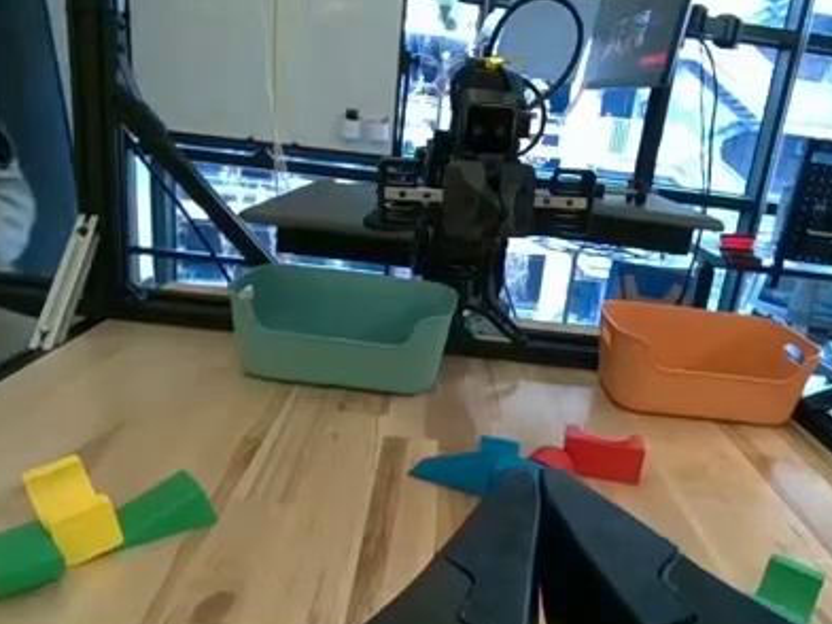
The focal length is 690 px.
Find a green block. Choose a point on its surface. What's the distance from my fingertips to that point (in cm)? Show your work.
Where the fingertips would meet: pixel (545, 497), depth ≈ 10.9 cm
Green block: pixel (20, 557), depth ≈ 32.6 cm
Forward = object depth - fingertip depth = 32.6 - 10.9 = 21.7 cm
Right of the fingertips ≈ -22.9 cm
Down from the fingertips ≈ 6.6 cm
Distance = √(forward² + right² + down²) = √(21.7² + (-22.9)² + 6.6²) = 32.2 cm
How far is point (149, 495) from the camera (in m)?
0.396
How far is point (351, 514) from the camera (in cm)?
43.4
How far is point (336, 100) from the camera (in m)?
3.005
